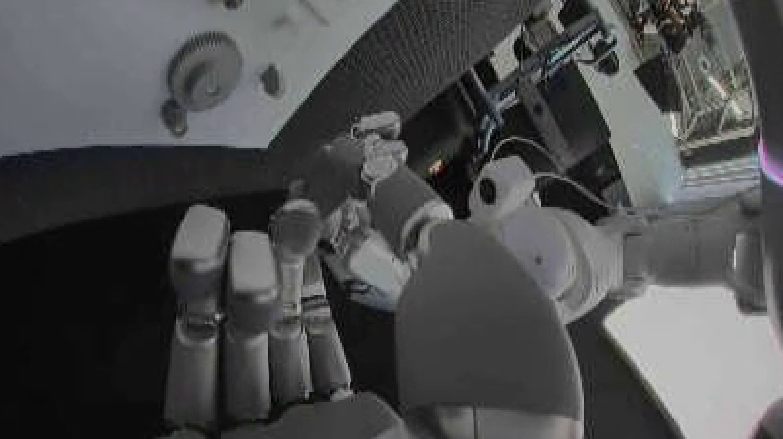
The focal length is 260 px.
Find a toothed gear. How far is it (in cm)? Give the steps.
Pixel: (206, 69)
Opposite edges: (205, 34), (205, 108)
Apparent span = 108 - 34 = 74 px
Real span ≈ 4.7 cm
Distance from the camera = focal length * real span / apparent span = 260 * 4.7 / 74 = 16.5 cm
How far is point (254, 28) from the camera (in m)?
0.17
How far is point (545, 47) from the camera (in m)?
0.75
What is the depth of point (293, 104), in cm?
30.7
